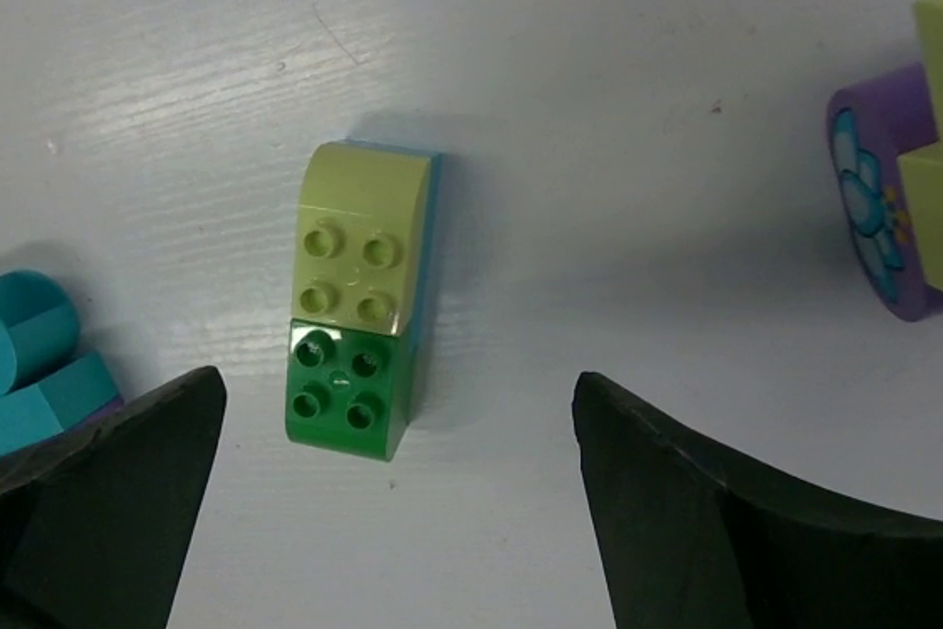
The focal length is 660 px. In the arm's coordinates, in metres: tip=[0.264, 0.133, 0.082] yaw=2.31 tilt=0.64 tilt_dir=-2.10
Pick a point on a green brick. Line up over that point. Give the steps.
Green brick: at (348, 376)
Going straight down, the gripper lands at: (450, 306)
Error right in the picture ~ -0.021 m
Error up in the picture ~ -0.012 m
Picture right, in the arm's axes = (cos(yaw), sin(yaw)) = (cos(2.31), sin(2.31)) = (-0.674, 0.739)
Picture up, in the arm's axes = (-sin(yaw), cos(yaw)) = (-0.739, -0.674)
Move = error right * picture right + error up * picture up = -0.021 * (-0.674, 0.739) + (-0.012) * (-0.739, -0.674) = (0.023, -0.007) m
Goal = tip + move = (0.264, 0.133) + (0.023, -0.007) = (0.287, 0.126) m
Length of the move = sqrt(0.023**2 + (-0.007)**2) = 0.024 m
Lined up already (within 0.02 m)? 0.024 >= 0.02, so no
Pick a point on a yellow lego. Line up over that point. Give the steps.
Yellow lego: at (363, 200)
Going straight down, the gripper lands at: (450, 306)
Error right in the picture ~ -0.017 m
Error up in the picture ~ 0.038 m
Picture right, in the arm's axes = (cos(yaw), sin(yaw)) = (cos(2.31), sin(2.31)) = (-0.674, 0.739)
Picture up, in the arm's axes = (-sin(yaw), cos(yaw)) = (-0.739, -0.674)
Move = error right * picture right + error up * picture up = -0.017 * (-0.674, 0.739) + 0.038 * (-0.739, -0.674) = (-0.017, -0.038) m
Goal = tip + move = (0.264, 0.133) + (-0.017, -0.038) = (0.247, 0.095) m
Length of the move = sqrt((-0.017)**2 + (-0.038)**2) = 0.042 m
Lined up already (within 0.02 m)? 0.042 >= 0.02, so no
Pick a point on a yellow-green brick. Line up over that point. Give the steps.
Yellow-green brick: at (915, 187)
Going straight down, the gripper lands at: (450, 306)
Error right in the picture ~ 0.111 m
Error up in the picture ~ 0.044 m
Picture right, in the arm's axes = (cos(yaw), sin(yaw)) = (cos(2.31), sin(2.31)) = (-0.674, 0.739)
Picture up, in the arm's axes = (-sin(yaw), cos(yaw)) = (-0.739, -0.674)
Move = error right * picture right + error up * picture up = 0.111 * (-0.674, 0.739) + 0.044 * (-0.739, -0.674) = (-0.107, 0.052) m
Goal = tip + move = (0.264, 0.133) + (-0.107, 0.052) = (0.157, 0.185) m
Length of the move = sqrt((-0.107)**2 + 0.052**2) = 0.119 m
Lined up already (within 0.02 m)? 0.119 >= 0.02, so no
